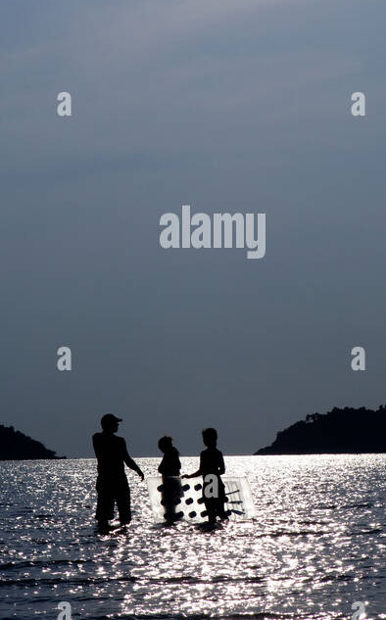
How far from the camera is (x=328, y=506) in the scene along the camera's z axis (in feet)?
153

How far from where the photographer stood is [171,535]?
27.9 metres

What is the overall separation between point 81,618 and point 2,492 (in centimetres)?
6019

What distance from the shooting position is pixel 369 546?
25.6 meters

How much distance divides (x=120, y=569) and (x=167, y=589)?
354 cm

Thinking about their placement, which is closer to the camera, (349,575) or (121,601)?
(121,601)

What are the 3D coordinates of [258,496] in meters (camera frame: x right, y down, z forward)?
(3.87, 11.06, 60.71)

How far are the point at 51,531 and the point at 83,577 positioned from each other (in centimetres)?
1353

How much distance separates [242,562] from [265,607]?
6.18 metres

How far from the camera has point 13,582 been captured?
19405 mm

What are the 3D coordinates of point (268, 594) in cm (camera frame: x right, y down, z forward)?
(121, 453, 1634)

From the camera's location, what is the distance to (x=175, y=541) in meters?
26.1

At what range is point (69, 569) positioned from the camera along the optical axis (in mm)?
21162

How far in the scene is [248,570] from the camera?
19.7 meters

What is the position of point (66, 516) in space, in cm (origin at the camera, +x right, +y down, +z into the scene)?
(-508, 832, 4135)

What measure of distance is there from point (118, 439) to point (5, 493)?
48129 mm

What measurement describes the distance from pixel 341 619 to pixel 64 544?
14777mm

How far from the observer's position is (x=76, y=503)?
53.5 metres

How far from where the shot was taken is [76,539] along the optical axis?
2898 centimetres
